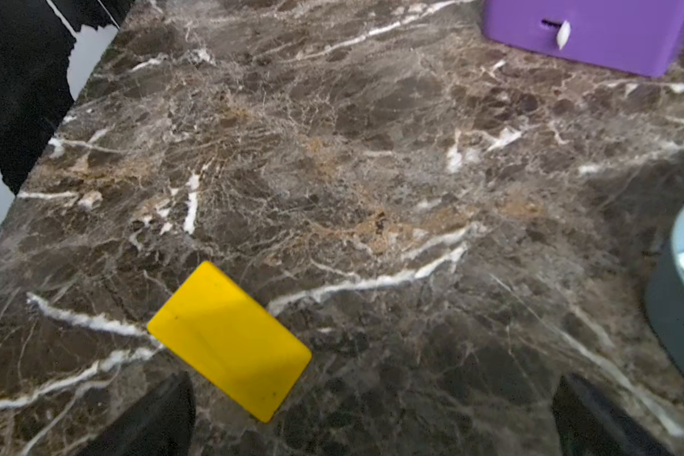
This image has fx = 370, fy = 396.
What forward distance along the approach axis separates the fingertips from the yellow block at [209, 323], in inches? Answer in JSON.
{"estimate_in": 1.5}
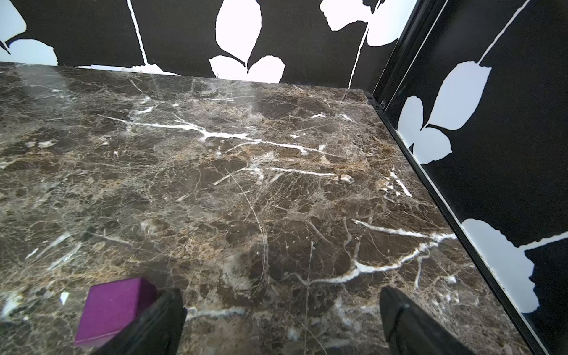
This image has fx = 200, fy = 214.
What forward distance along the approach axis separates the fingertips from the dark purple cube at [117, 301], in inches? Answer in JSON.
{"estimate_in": 0.6}
